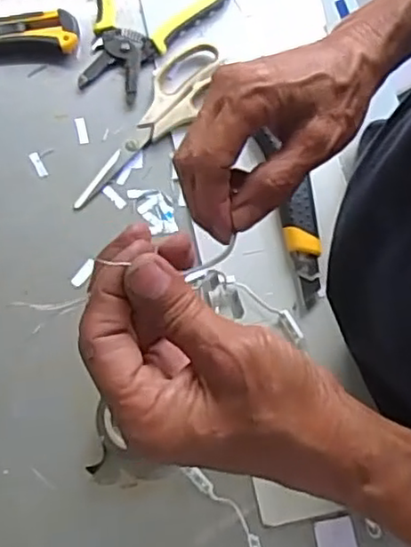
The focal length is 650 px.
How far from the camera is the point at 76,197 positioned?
0.555 metres

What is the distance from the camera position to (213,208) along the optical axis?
34.1cm

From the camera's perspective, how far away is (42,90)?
575 mm

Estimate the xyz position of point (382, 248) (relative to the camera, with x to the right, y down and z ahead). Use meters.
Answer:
(0.100, -0.016, 0.372)

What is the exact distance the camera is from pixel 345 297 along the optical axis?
1.407 feet

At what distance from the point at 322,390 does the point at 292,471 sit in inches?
1.35

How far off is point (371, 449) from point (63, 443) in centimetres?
31.0

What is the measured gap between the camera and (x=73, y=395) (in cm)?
52.5

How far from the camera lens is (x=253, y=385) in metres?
0.262

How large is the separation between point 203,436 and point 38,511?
303 mm

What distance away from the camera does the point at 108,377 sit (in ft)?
0.888

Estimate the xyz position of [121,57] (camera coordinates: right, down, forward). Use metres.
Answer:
(-0.078, -0.202, 0.575)

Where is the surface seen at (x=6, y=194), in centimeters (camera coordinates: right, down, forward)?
(-17.3, -7.1, 55.3)

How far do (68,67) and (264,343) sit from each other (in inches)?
16.25

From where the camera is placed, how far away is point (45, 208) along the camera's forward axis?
55.4 cm

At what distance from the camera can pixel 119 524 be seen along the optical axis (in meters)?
0.519

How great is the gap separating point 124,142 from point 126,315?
1.036ft

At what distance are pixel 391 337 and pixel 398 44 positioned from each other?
16.5 centimetres
